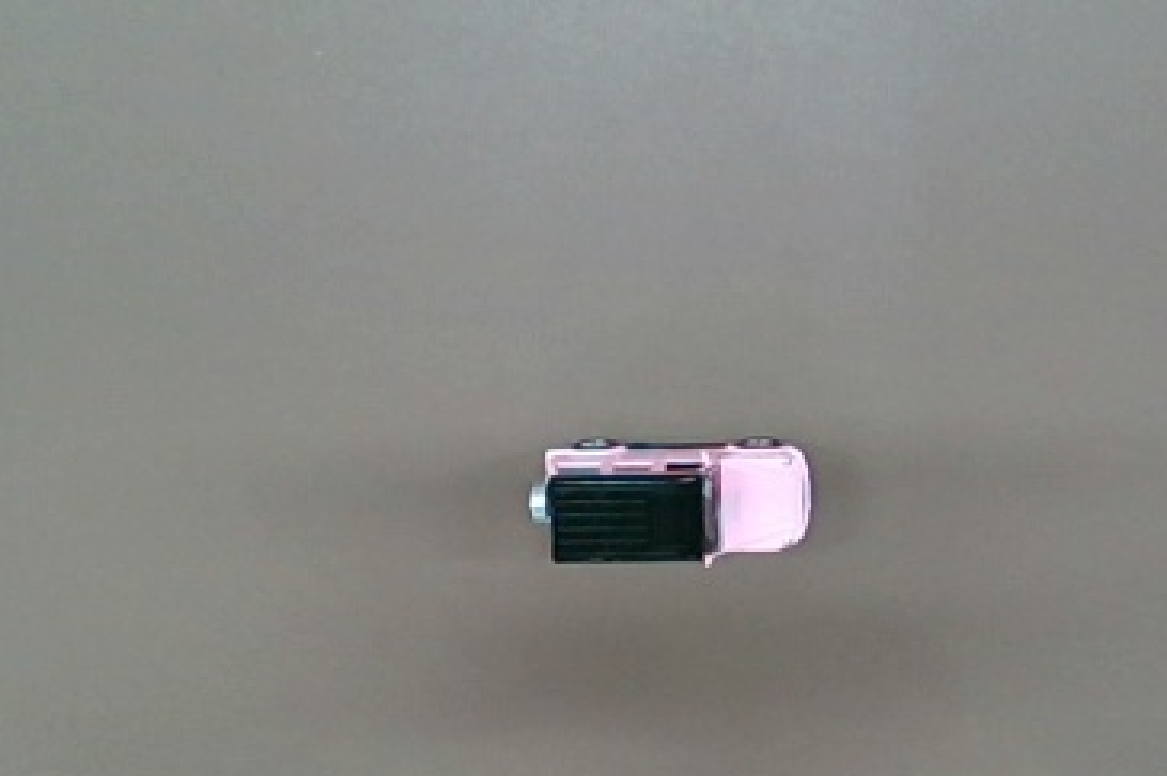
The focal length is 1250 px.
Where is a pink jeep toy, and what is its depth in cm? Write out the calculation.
Pixel: (617, 501)
Endpoints: (530, 504), (809, 498)
Span in the image = sqrt((809 - 530)**2 + (504 - 498)**2) = 279 px
Physical span ~ 13.1 cm
Distance from the camera = focal length * physical span / span in the image = 1250 * 13.1 / 279 = 58.7 cm
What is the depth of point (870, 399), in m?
0.605
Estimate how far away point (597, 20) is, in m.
0.562
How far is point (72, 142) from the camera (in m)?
0.579
